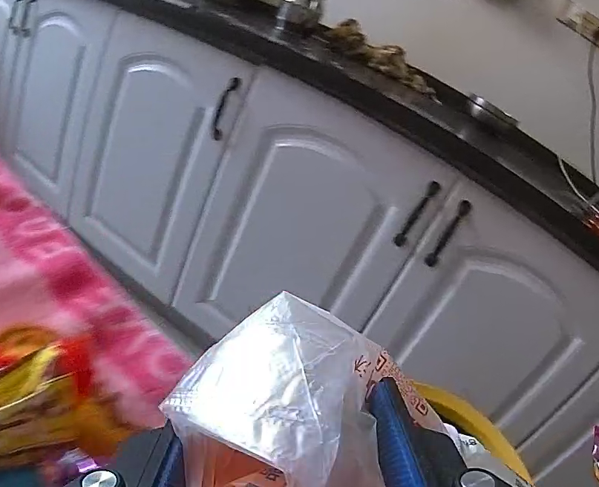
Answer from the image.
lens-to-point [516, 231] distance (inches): 26.1
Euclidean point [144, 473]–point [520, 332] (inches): 29.6
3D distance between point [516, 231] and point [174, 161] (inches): 26.2
